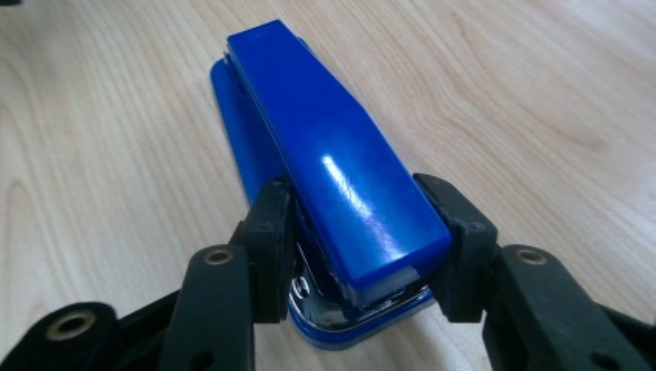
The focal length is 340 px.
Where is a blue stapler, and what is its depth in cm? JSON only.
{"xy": [333, 178], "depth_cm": 7.9}
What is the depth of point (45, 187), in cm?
14.4
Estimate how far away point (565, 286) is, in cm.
5.9
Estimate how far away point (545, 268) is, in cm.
6.4
